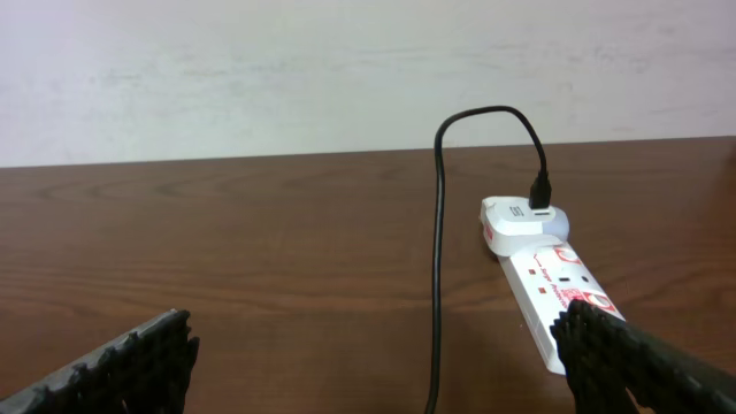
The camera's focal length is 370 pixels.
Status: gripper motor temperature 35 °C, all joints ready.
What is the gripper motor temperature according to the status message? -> The gripper motor temperature is 35 °C.
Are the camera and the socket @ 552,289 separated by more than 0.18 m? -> yes
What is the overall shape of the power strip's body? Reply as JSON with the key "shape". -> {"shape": "long rectangle"}
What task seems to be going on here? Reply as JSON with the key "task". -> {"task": "plugging in or unplugging a black cable at a white adapter"}
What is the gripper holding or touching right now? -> Nothing; its jaws are open and empty.
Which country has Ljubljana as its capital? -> Slovenia
